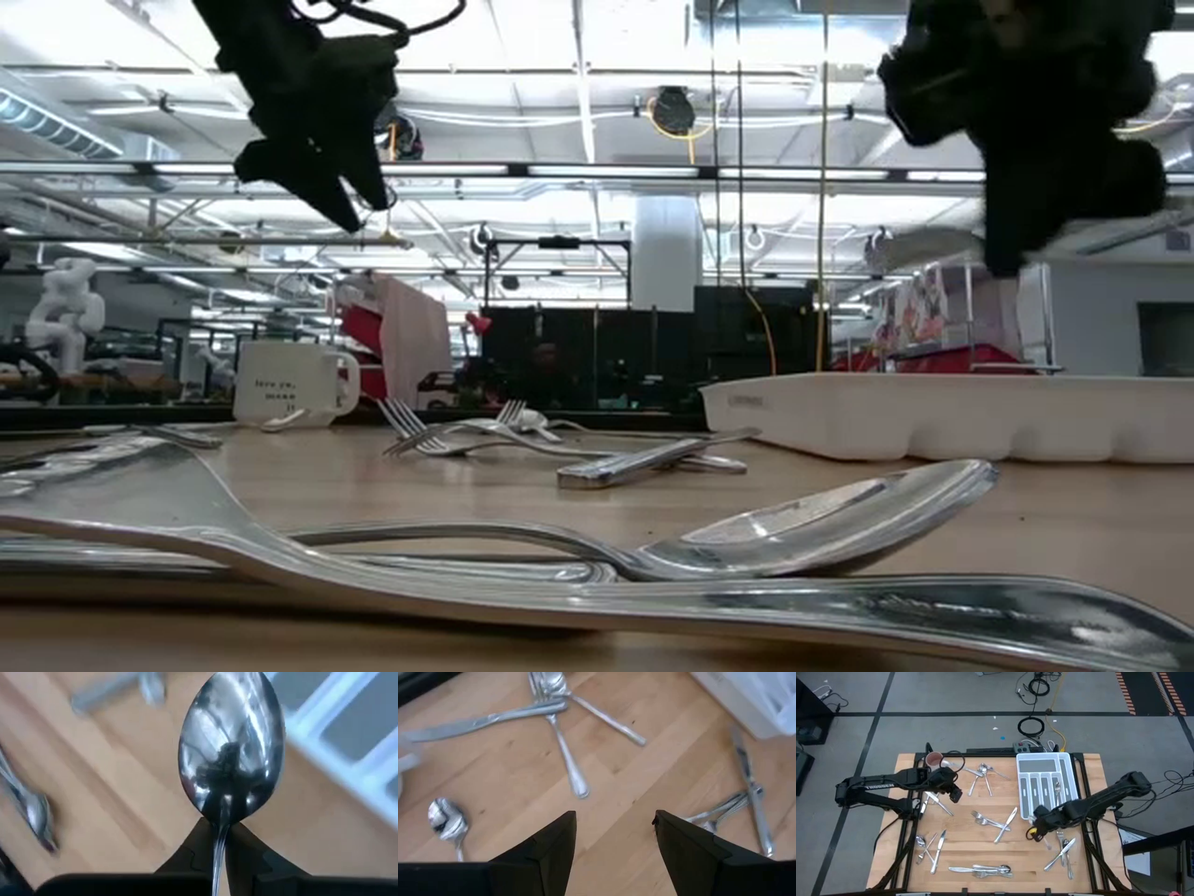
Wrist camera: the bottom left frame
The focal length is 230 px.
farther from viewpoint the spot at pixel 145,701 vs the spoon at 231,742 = the spot at pixel 145,701
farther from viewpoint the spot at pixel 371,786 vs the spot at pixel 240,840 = the spot at pixel 371,786
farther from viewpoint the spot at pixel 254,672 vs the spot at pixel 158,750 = the spot at pixel 158,750
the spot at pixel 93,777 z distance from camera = 0.251 m
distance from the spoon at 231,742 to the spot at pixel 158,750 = 0.158 m
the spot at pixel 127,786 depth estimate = 0.239 m
